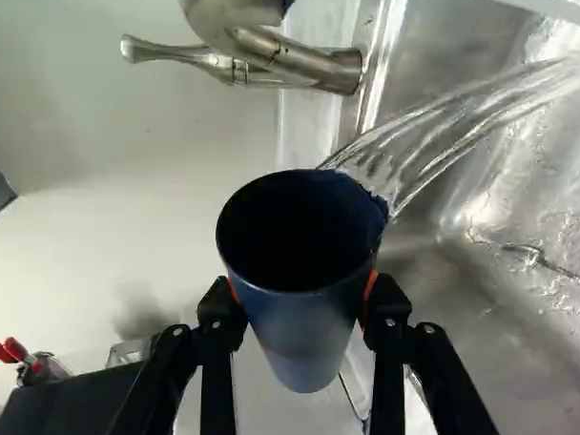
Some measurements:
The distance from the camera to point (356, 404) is 38 cm.
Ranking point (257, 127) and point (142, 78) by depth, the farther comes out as point (257, 127).
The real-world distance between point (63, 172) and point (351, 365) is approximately 58 cm.
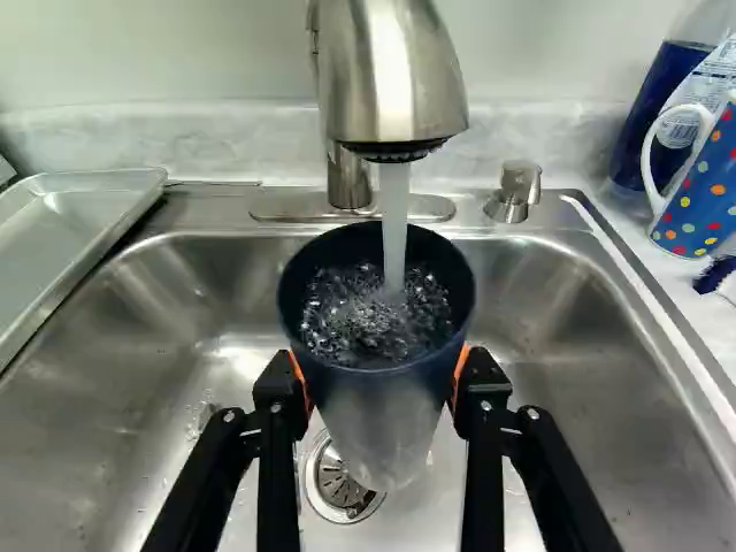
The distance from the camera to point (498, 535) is 8 cm.
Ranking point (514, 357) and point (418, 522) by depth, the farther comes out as point (514, 357).
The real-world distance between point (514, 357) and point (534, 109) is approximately 31 cm.
